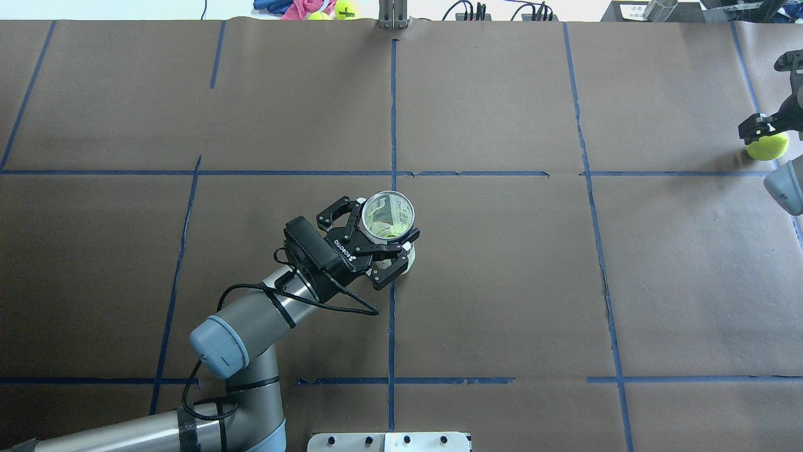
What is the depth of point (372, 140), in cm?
92.9
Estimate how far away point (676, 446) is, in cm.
72.7
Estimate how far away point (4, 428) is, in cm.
71.7
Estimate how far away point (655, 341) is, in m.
0.788
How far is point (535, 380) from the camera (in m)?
0.760
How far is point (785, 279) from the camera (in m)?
0.828
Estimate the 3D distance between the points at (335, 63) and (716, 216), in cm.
85.9
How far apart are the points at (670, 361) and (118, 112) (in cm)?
119.6
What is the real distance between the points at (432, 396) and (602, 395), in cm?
29.2
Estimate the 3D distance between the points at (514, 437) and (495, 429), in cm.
3.3
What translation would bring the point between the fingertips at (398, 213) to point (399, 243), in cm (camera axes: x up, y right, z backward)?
-4.4, 0.2, 3.8
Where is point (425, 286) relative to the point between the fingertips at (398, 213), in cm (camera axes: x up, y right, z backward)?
-13.3, 4.9, -15.3
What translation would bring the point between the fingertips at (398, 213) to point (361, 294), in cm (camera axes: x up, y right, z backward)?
-14.7, -7.0, -14.9
